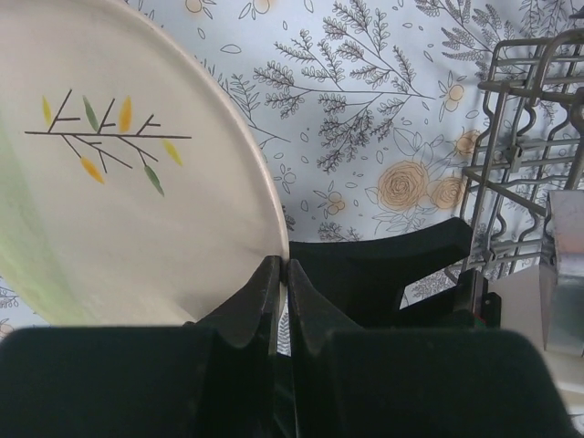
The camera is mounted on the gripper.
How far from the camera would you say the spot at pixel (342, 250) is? It's 195 mm away.
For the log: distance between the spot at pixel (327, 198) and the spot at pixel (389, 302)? roughly 92 mm
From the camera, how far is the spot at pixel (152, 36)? 110 mm, roughly.
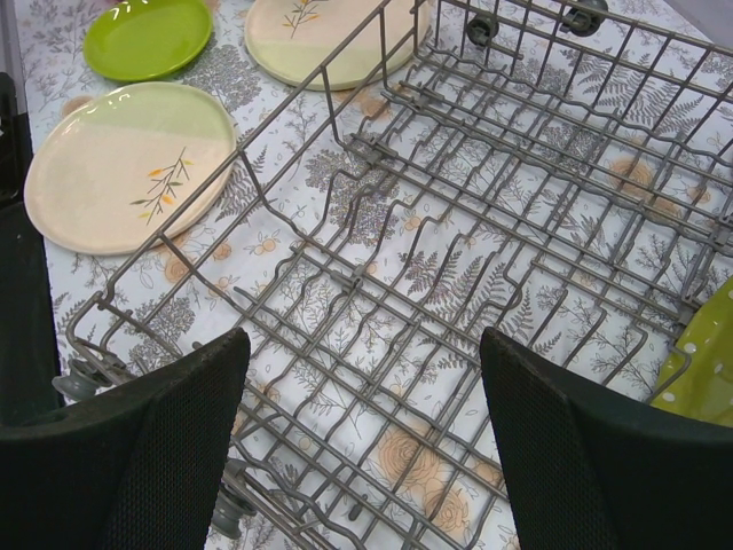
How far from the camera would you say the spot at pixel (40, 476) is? It's 55 mm away.
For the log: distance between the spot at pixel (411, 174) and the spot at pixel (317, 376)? roughly 204 mm
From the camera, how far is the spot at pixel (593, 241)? 378 mm, roughly.
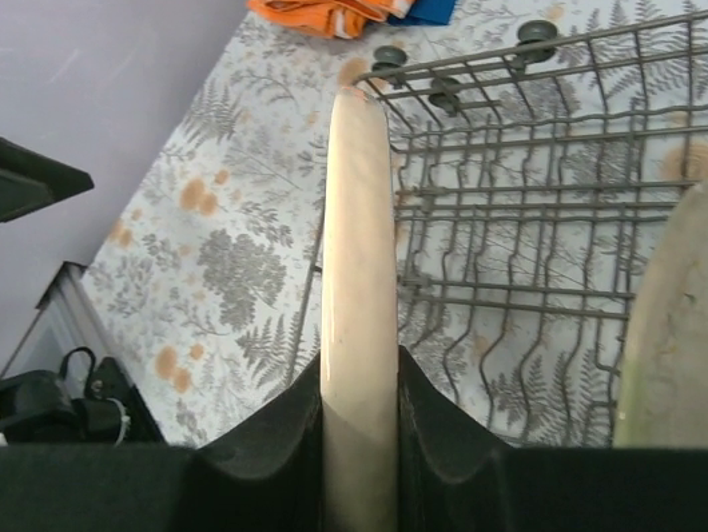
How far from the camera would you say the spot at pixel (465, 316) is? It's 437 mm away.
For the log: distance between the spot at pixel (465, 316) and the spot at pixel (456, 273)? roughly 39 mm
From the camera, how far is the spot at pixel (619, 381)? 360 mm, roughly.
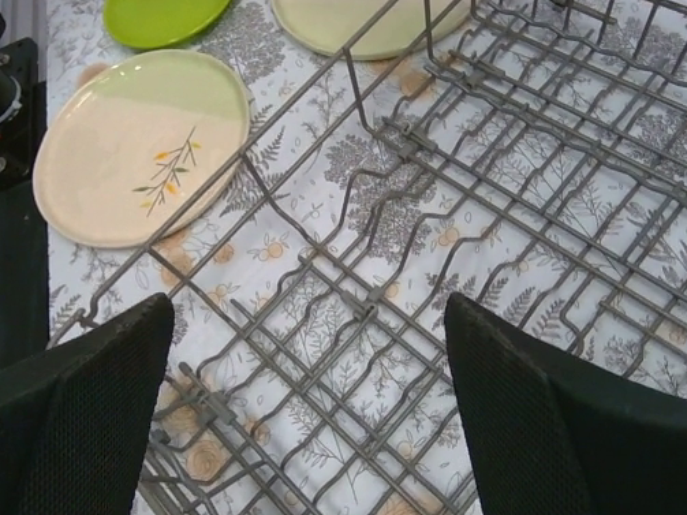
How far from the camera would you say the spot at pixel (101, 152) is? It's 476 mm away.
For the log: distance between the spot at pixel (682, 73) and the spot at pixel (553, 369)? roughly 411 mm
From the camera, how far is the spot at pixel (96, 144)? 483 mm, roughly.
